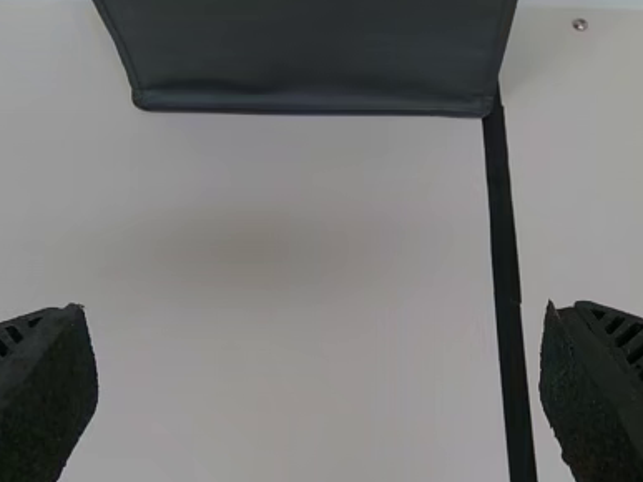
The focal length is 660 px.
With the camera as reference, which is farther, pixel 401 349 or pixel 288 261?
pixel 288 261

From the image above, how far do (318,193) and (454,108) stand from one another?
134 millimetres

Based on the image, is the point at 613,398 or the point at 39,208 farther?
the point at 39,208

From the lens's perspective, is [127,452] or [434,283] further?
[434,283]

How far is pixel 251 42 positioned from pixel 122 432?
29.1 cm

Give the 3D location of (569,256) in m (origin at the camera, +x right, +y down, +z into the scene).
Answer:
(0.185, 0.012, 0.476)

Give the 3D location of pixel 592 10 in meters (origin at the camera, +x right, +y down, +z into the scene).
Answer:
(0.247, -0.210, 0.591)

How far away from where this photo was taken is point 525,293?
0.464 meters

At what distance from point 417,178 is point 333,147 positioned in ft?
0.241

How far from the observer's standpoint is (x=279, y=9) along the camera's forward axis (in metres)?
0.462

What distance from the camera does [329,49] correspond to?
495 millimetres

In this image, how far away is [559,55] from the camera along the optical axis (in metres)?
0.568

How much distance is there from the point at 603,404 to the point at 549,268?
40.9cm

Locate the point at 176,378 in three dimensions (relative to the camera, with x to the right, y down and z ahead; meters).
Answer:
(-0.098, 0.094, 0.448)

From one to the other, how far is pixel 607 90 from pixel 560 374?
0.512 m

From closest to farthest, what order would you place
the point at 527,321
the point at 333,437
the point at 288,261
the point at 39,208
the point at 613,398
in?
the point at 613,398
the point at 333,437
the point at 527,321
the point at 288,261
the point at 39,208

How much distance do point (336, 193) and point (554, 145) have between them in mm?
182

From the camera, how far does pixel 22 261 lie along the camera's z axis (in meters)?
0.497

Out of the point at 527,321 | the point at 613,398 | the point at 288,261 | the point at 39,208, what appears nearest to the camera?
the point at 613,398

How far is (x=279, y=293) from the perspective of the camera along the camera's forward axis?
1.556 feet

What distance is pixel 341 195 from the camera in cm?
51.0

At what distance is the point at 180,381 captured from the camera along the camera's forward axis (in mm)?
447

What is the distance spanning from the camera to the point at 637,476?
0.074 meters
